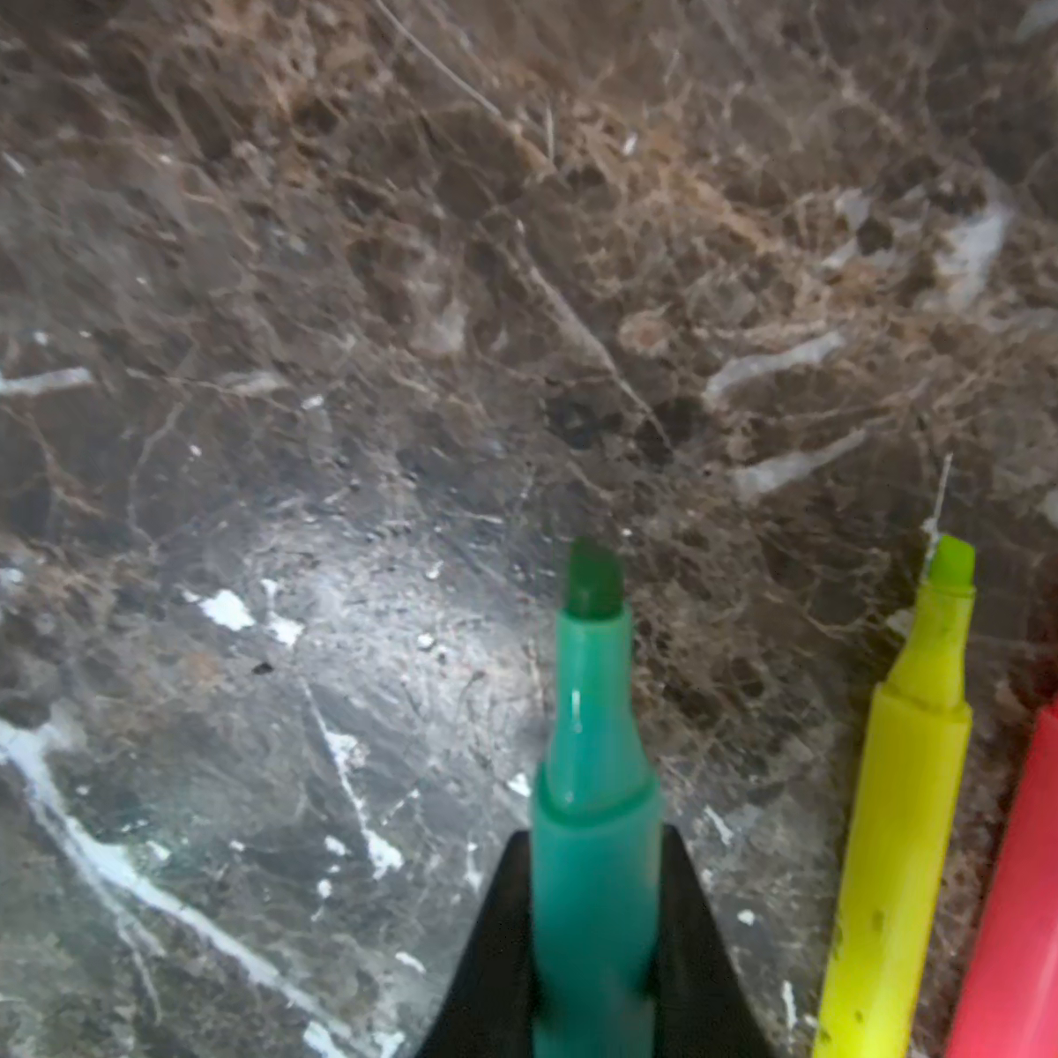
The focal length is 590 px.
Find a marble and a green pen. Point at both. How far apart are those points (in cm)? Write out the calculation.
Marble: at (253, 310), depth ≈ 10.8 cm
Green pen: at (599, 795), depth ≈ 7.8 cm
Difference across the image ≈ 9.4 cm
Depth difference = 10.8 - 7.8 = 3.0 cm
Distance = sqrt(difference across the image^2 + depth difference^2) = sqrt(9.4^2 + 3.0^2) = 9.9 cm
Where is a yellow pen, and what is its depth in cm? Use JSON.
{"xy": [923, 718], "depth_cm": 9.7}
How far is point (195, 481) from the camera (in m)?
0.115
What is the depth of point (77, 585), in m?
0.122
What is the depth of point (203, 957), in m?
0.135
